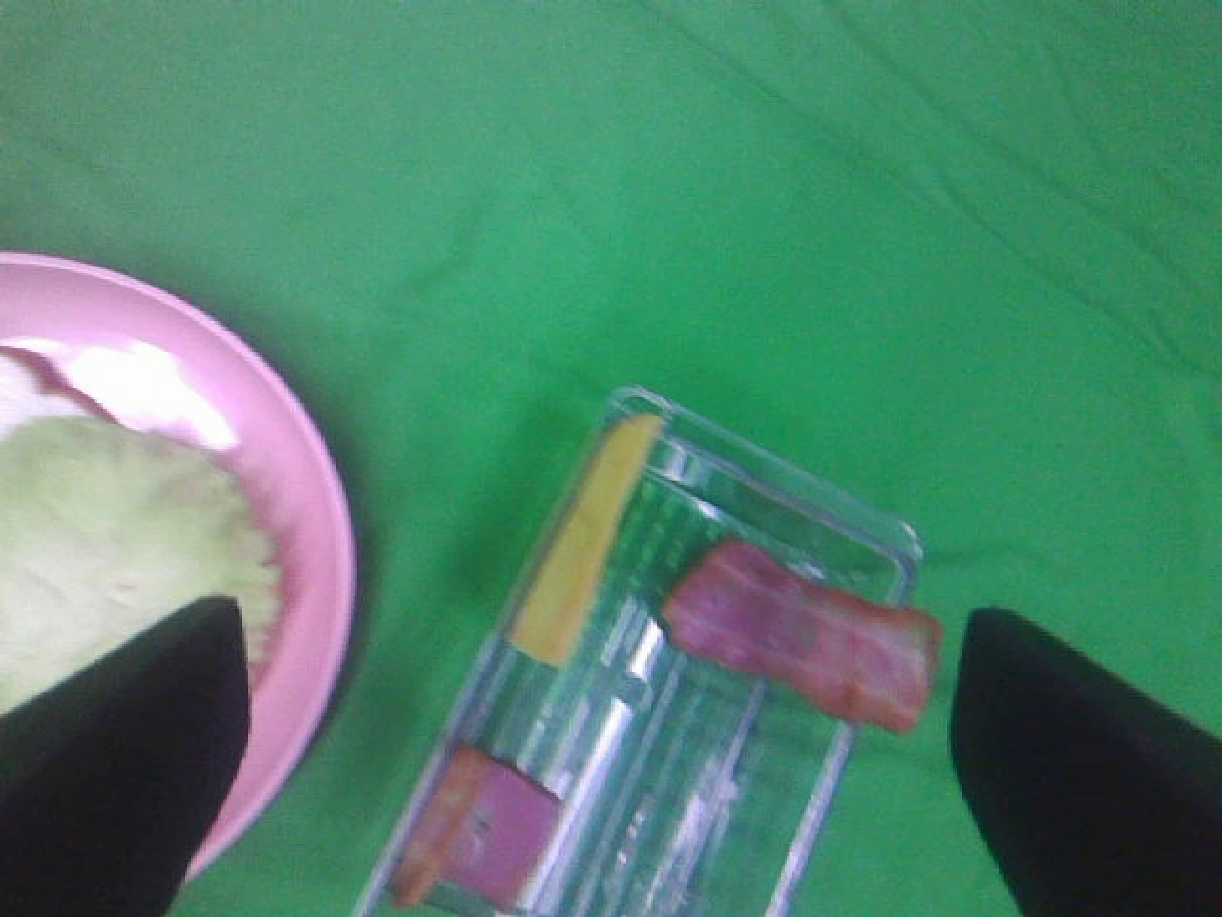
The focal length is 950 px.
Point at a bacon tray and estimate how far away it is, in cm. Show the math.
Position in the image: (764, 497)
Edges: (485, 645), (825, 813)
Apparent size = sqrt((825 - 485)**2 + (813 - 645)**2) = 379 px
Physical size ~ 13.2 cm
Depth = focal length * physical size / apparent size = 950 * 13.2 / 379 = 33.1 cm
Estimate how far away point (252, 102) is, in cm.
34.5
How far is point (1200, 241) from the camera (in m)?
0.48
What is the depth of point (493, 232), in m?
0.37
